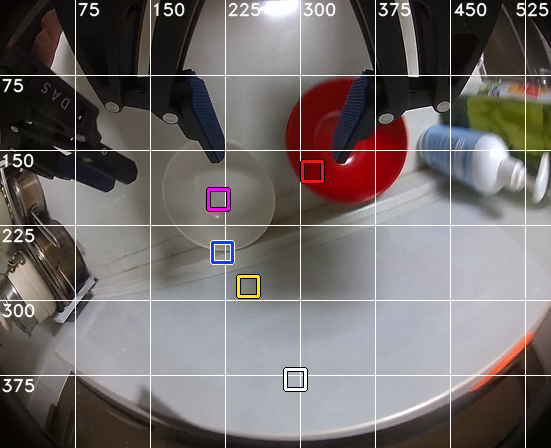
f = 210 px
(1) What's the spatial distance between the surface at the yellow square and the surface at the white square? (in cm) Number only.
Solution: 11.7
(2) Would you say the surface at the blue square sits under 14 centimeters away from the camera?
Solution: no
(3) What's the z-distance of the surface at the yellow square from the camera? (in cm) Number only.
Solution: 20.8
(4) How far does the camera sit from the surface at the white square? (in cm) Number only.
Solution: 10.3
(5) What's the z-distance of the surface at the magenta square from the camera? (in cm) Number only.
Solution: 26.8
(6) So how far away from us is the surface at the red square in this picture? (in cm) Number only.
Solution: 20.4
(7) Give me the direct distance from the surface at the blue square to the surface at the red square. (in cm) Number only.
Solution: 15.1
